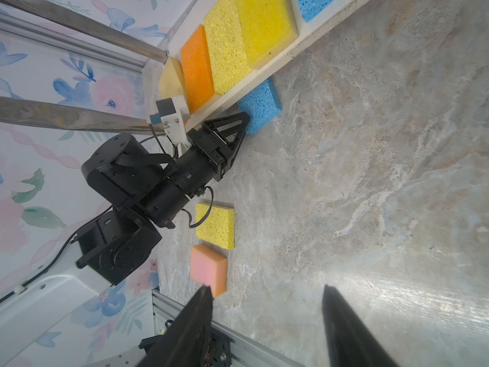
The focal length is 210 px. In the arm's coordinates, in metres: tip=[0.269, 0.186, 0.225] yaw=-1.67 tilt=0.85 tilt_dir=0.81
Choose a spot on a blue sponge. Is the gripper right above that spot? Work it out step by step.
Blue sponge: pixel (260, 103)
Going straight down, the gripper lands at: (383, 224)
Error right in the image ≈ -0.179 m
Error up in the image ≈ 0.170 m
Image right, in the arm's axes = (cos(yaw), sin(yaw)) = (cos(-1.67), sin(-1.67)) = (-0.099, -0.995)
Image up, in the arm's axes = (-sin(yaw), cos(yaw)) = (0.995, -0.099)
Move = error right * image right + error up * image up = -0.179 * (-0.099, -0.995) + 0.170 * (0.995, -0.099) = (0.187, 0.161) m
Goal = tip + move = (0.269, 0.186) + (0.187, 0.161) = (0.456, 0.347) m
Distance to move = sqrt(0.187^2 + 0.161^2) = 0.247 m
Lined up (within 0.02 m)? 0.247 >= 0.02, so no
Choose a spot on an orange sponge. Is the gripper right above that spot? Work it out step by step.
Orange sponge: pixel (207, 263)
Going straight down, the gripper lands at: (383, 224)
Error right in the image ≈ -0.327 m
Error up in the image ≈ -0.112 m
Image right, in the arm's axes = (cos(yaw), sin(yaw)) = (cos(-1.67), sin(-1.67)) = (-0.099, -0.995)
Image up, in the arm's axes = (-sin(yaw), cos(yaw)) = (0.995, -0.099)
Move = error right * image right + error up * image up = -0.327 * (-0.099, -0.995) + (-0.112) * (0.995, -0.099) = (-0.079, 0.336) m
Goal = tip + move = (0.269, 0.186) + (-0.079, 0.336) = (0.190, 0.522) m
Distance to move = sqrt((-0.079)^2 + 0.336^2) = 0.345 m
Lined up (within 0.02 m)? 0.345 >= 0.02, so no
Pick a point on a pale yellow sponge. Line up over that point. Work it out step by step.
Pale yellow sponge: pixel (216, 230)
Going straight down, the gripper lands at: (383, 224)
Error right in the image ≈ -0.314 m
Error up in the image ≈ -0.048 m
Image right, in the arm's axes = (cos(yaw), sin(yaw)) = (cos(-1.67), sin(-1.67)) = (-0.099, -0.995)
Image up, in the arm's axes = (-sin(yaw), cos(yaw)) = (0.995, -0.099)
Move = error right * image right + error up * image up = -0.314 * (-0.099, -0.995) + (-0.048) * (0.995, -0.099) = (-0.017, 0.317) m
Goal = tip + move = (0.269, 0.186) + (-0.017, 0.317) = (0.252, 0.503) m
Distance to move = sqrt((-0.017)^2 + 0.317^2) = 0.317 m
Lined up already (within 0.02 m)? 0.317 >= 0.02, so no
